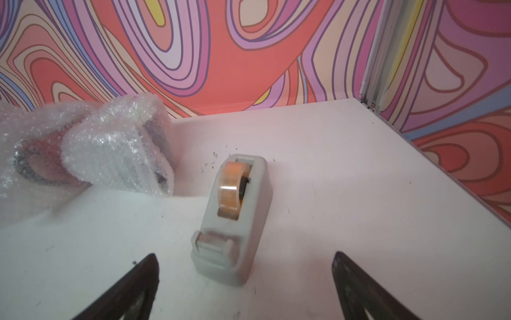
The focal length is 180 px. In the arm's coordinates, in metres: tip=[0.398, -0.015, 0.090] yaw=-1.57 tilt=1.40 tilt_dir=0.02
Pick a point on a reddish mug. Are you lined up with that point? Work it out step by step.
Reddish mug: pixel (41, 163)
Spot straight below the gripper: (258, 314)
Offset right in the image: about -0.282 m
Offset up in the image: about 0.140 m
Image right, in the arm's axes = (cos(yaw), sin(yaw)) = (cos(-1.57), sin(-1.57)) = (0.001, -1.000)
Image up, in the arm's axes = (-sin(yaw), cos(yaw)) = (1.000, 0.001)
Move = offset right * image right + offset up * image up = -0.282 * (0.001, -1.000) + 0.140 * (1.000, 0.001) = (0.140, 0.282) m
Target = tip + move = (0.398, -0.015) + (0.140, 0.282) = (0.538, 0.267) m
Distance to move = sqrt(0.140^2 + 0.282^2) = 0.315 m
Lined up (within 0.02 m)? 0.315 >= 0.02, so no
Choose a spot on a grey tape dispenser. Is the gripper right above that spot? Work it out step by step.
Grey tape dispenser: pixel (235, 219)
Spot straight below the gripper: (258, 314)
Offset right in the image: about -0.019 m
Offset up in the image: about 0.061 m
Image right, in the arm's axes = (cos(yaw), sin(yaw)) = (cos(-1.57), sin(-1.57)) = (0.001, -1.000)
Image up, in the arm's axes = (-sin(yaw), cos(yaw)) = (1.000, 0.001)
Move = offset right * image right + offset up * image up = -0.019 * (0.001, -1.000) + 0.061 * (1.000, 0.001) = (0.061, 0.019) m
Target = tip + move = (0.398, -0.015) + (0.061, 0.019) = (0.459, 0.004) m
Distance to move = sqrt(0.061^2 + 0.019^2) = 0.064 m
Lined up (within 0.02 m)? 0.064 >= 0.02, so no
